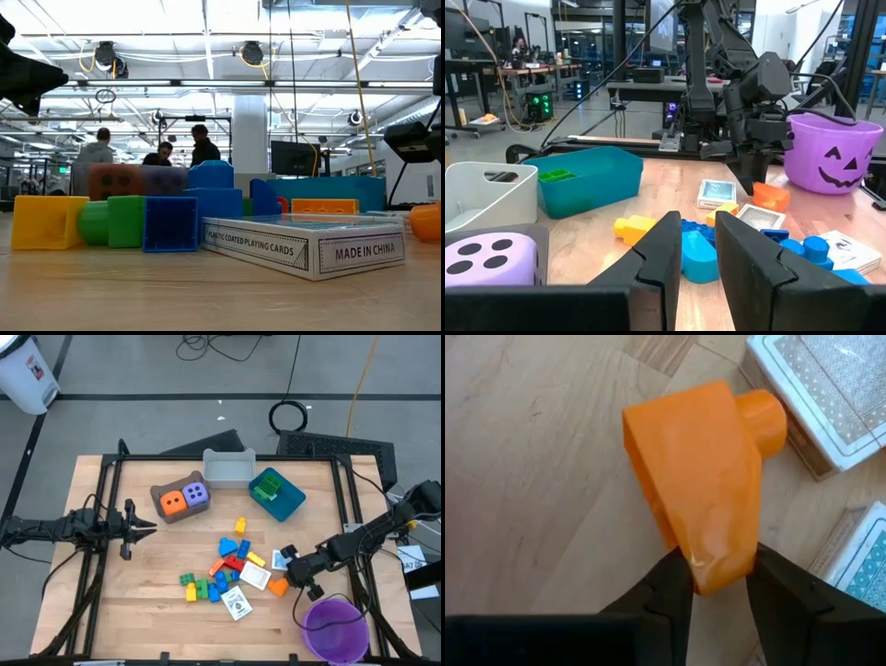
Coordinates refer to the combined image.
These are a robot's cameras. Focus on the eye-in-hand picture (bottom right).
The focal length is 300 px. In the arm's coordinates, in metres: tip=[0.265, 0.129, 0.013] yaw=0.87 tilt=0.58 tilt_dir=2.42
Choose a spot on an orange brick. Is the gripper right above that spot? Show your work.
Orange brick: pixel (697, 482)
Where the gripper would land: (717, 553)
Error right in the picture ~ -0.008 m
Error up in the picture ~ 0.021 m
Picture right, in the arm's axes = (cos(yaw), sin(yaw)) = (cos(0.87), sin(0.87)) = (0.645, 0.764)
Picture up, in the arm's axes = (-sin(yaw), cos(yaw)) = (-0.764, 0.645)
Move = error right * picture right + error up * picture up = -0.008 * (0.645, 0.764) + 0.021 * (-0.764, 0.645) = (-0.021, 0.007) m
Target = tip + move = (0.265, 0.129) + (-0.021, 0.007) = (0.244, 0.136) m
Length of the move = sqrt((-0.021)**2 + 0.007**2) = 0.022 m
Lined up (within 0.02 m)? 0.022 >= 0.02, so no
